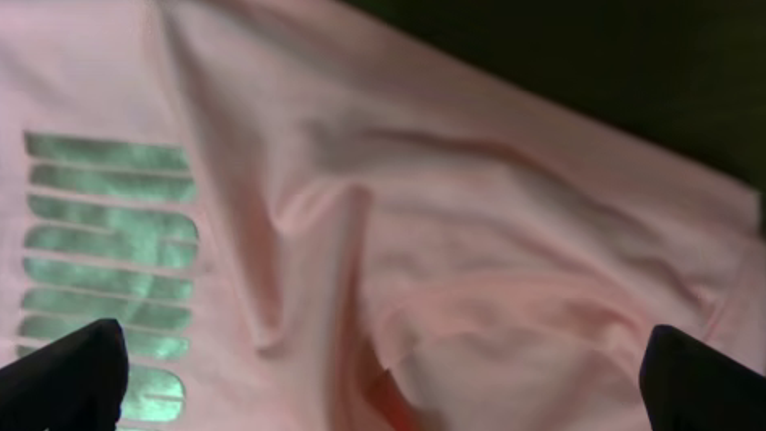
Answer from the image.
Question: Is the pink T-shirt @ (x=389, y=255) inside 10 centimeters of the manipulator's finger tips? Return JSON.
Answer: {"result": true}

